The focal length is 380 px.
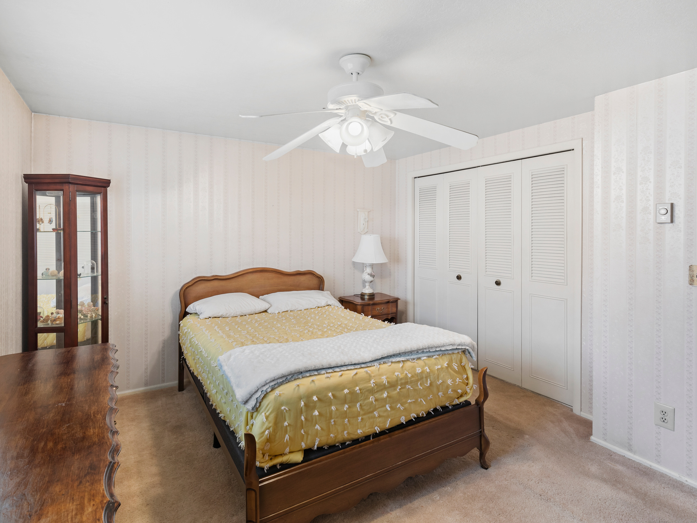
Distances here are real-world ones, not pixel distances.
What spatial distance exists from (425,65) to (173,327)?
293 cm

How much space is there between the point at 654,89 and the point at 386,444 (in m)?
2.53

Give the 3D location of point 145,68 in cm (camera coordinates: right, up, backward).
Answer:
(-113, 108, -207)

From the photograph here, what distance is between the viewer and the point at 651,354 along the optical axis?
7.50 ft

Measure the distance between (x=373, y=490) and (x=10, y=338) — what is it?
91.8 inches

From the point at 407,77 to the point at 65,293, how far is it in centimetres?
267

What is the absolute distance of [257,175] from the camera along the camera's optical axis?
3.73 meters

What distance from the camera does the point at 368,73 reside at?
7.08ft

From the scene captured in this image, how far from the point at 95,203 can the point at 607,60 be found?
3.38 metres

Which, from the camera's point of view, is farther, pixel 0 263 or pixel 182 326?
pixel 182 326

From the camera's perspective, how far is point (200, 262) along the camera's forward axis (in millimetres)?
3476

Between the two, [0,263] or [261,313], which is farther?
[261,313]

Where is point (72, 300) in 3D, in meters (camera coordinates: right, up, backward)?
(-1.93, -0.27, -2.57)

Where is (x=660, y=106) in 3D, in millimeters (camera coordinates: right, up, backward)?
(1817, 906, -2234)

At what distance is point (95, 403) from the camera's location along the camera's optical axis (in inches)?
53.9

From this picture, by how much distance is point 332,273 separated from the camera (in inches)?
167

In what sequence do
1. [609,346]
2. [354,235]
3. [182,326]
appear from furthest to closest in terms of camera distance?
1. [354,235]
2. [182,326]
3. [609,346]

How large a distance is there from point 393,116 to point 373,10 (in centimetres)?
49

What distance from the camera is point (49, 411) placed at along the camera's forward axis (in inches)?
50.6

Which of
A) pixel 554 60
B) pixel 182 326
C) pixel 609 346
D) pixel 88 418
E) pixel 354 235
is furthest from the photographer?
pixel 354 235

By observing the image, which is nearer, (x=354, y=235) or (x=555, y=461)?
(x=555, y=461)

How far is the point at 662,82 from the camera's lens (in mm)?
2225

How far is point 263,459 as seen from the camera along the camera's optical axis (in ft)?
5.04
